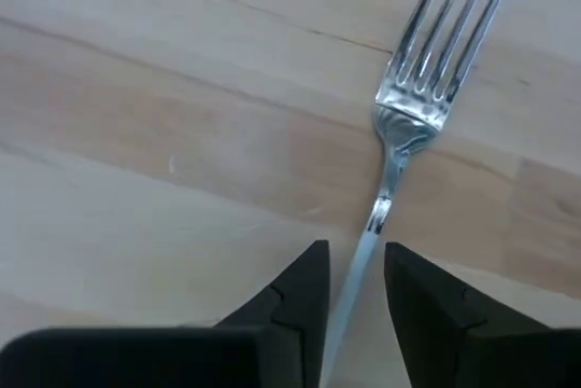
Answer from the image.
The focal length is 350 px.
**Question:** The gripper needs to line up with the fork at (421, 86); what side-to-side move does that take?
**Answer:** right by 0.9 inches

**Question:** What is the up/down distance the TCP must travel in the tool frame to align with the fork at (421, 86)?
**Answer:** up by 1.9 inches

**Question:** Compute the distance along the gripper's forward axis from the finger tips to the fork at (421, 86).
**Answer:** 1.2 inches

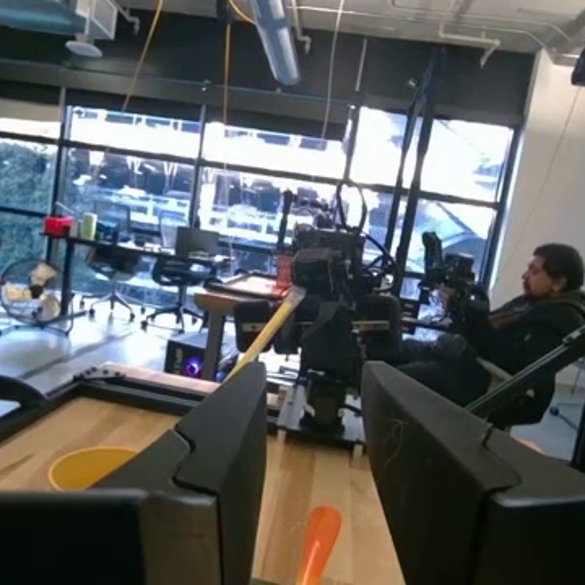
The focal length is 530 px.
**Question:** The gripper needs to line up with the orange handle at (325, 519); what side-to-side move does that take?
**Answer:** right by 1.0 inches

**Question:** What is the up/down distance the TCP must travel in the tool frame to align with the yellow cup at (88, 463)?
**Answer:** down by 7.6 inches

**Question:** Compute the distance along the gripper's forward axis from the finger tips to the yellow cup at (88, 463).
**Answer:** 8.9 inches

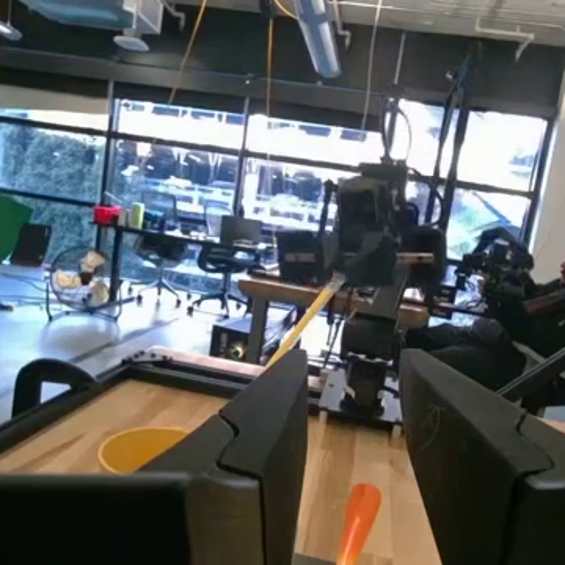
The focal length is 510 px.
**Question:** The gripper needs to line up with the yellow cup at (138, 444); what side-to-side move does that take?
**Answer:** left by 5.6 inches

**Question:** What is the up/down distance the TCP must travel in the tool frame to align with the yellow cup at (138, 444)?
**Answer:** down by 7.5 inches

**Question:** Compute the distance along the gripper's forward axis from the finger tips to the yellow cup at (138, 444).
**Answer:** 9.0 inches

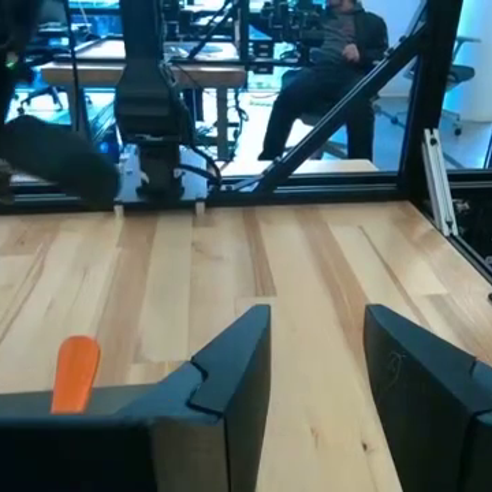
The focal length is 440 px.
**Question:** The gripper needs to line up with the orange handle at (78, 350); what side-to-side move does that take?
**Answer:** left by 4.2 inches

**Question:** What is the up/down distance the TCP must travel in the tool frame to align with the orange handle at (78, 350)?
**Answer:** down by 2.4 inches

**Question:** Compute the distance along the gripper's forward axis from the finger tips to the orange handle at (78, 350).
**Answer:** 3.3 inches

